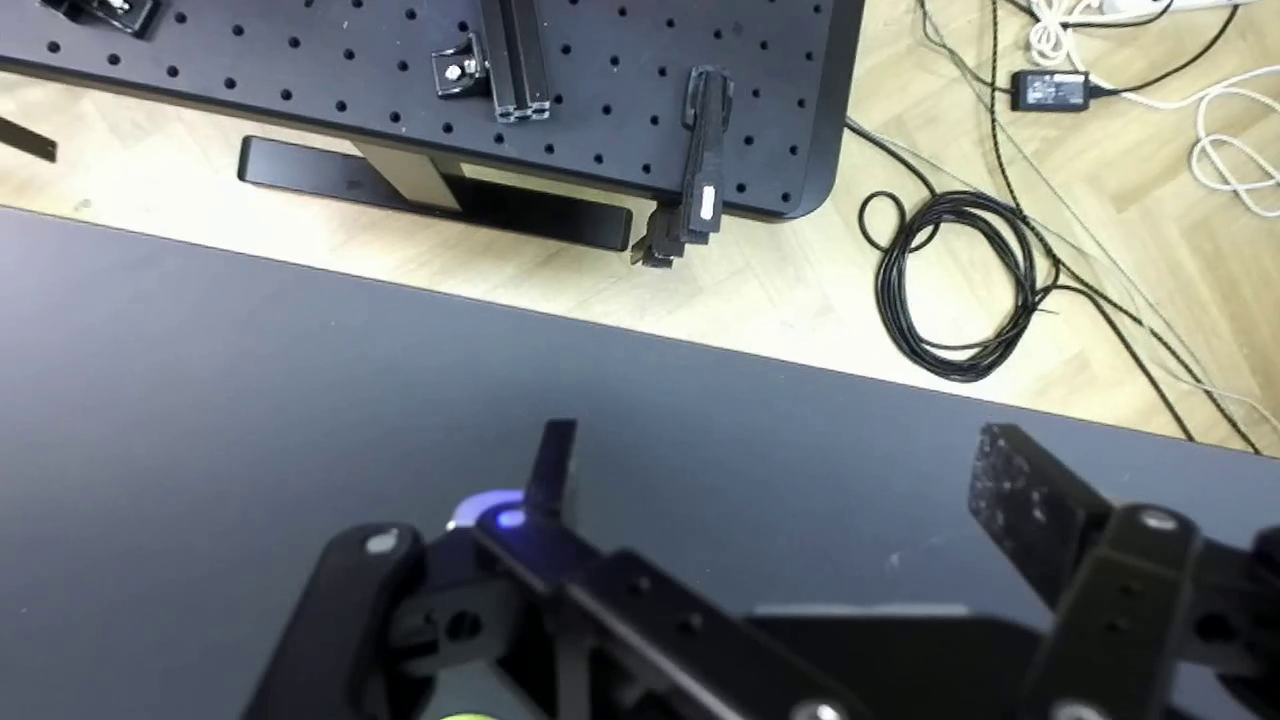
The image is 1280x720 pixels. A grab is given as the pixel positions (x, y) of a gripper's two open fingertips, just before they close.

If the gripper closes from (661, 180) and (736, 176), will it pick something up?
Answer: Yes

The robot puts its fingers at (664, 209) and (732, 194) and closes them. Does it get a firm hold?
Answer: Yes

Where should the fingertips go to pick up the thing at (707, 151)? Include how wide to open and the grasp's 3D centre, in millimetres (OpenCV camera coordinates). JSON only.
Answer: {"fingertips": [[671, 152], [732, 159]], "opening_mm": 39, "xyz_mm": [36, -128, 454]}

